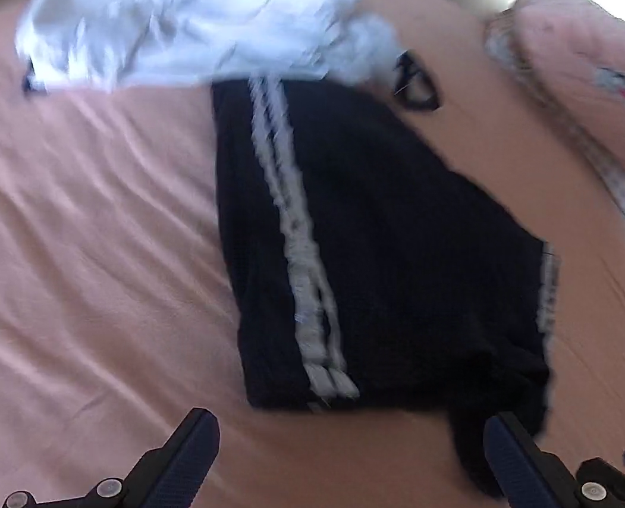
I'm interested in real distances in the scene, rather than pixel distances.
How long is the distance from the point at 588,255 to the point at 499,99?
247mm

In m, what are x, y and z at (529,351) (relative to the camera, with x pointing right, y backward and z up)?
(0.127, -0.184, -0.054)

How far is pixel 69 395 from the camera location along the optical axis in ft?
0.335

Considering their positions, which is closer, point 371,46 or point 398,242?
point 398,242

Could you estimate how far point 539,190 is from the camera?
321 millimetres

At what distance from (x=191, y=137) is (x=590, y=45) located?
2.082 feet

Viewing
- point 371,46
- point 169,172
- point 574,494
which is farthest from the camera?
point 371,46

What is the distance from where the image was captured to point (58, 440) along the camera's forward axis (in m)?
0.092

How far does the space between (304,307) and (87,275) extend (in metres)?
0.090

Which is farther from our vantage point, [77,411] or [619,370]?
[619,370]

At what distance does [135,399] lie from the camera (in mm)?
111

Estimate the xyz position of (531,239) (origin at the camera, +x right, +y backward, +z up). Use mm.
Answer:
(172, -258, 17)

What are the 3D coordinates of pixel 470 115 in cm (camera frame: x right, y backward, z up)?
(15.8, -34.2, 15.0)

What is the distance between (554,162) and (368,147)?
33.1cm

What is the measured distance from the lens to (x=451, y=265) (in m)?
0.195

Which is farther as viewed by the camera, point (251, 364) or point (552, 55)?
point (552, 55)

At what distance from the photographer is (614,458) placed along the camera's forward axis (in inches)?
6.98

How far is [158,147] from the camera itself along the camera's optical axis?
0.172 m

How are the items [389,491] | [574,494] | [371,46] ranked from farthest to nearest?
[371,46] → [389,491] → [574,494]

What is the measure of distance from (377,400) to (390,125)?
0.627 ft

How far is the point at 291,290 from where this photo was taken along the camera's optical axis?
0.151 metres

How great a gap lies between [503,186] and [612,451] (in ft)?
0.788

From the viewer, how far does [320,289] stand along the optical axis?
156mm
